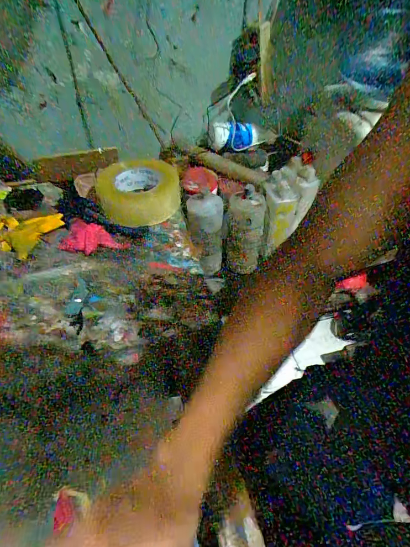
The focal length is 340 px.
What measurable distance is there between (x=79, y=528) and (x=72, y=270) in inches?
12.61

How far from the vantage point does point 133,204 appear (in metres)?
0.659

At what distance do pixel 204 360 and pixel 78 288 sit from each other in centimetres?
20.9

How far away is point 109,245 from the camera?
53.4 cm

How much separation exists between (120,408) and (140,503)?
9.4 cm

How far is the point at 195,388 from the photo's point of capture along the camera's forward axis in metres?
0.389

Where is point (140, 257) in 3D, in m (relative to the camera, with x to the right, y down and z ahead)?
(-0.099, -0.025, 0.522)

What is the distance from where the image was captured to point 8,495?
0.320 meters

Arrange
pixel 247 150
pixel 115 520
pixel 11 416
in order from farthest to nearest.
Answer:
pixel 247 150 > pixel 11 416 > pixel 115 520

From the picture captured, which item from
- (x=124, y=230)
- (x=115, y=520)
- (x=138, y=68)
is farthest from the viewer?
(x=138, y=68)

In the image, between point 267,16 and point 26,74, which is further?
point 267,16

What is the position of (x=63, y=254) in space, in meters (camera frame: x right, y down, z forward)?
(-0.219, -0.029, 0.526)

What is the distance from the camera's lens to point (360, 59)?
2.378 feet

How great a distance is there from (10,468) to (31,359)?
115 millimetres

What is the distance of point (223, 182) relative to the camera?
90.3cm

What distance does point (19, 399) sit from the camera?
0.377m

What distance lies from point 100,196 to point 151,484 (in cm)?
50.0

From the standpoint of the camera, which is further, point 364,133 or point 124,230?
point 364,133

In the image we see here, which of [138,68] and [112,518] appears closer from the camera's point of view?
[112,518]

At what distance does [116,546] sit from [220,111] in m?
0.984

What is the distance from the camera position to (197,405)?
1.242ft

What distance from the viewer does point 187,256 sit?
533mm

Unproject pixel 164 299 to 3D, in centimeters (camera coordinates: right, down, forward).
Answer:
(-5.7, 3.7, 47.6)
